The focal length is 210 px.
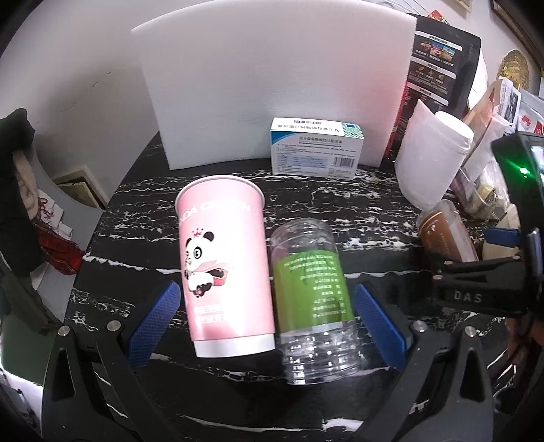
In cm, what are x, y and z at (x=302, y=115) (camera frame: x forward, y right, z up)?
(26.0, 4.7, 14.0)

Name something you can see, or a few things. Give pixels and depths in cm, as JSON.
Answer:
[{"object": "blue-white box", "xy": [316, 148], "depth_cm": 25.5}, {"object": "white foam board", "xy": [272, 78], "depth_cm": 21.9}, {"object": "green label", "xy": [311, 296], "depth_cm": 13.2}, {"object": "black marble table", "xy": [340, 207], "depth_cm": 25.5}, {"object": "pink panda paper cup", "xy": [226, 272], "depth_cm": 13.3}]

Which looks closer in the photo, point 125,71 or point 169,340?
point 169,340

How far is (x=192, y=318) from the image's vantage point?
0.12m

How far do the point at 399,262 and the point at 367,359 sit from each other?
0.375 feet

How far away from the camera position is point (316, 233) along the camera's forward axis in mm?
166

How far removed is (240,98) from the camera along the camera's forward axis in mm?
244

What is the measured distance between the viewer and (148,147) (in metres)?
0.40

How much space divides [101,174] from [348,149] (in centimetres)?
85.0

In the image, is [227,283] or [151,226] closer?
[227,283]

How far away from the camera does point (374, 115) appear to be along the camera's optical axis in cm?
23.5

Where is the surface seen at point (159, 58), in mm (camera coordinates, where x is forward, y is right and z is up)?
(185, -141, 208)

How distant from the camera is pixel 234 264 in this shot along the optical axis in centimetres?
13.8

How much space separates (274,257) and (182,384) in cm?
15.1

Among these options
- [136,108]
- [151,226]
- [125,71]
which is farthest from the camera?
[136,108]

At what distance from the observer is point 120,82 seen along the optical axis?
0.37 metres

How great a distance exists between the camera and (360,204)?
25.7 centimetres

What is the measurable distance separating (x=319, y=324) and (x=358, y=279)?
0.316ft
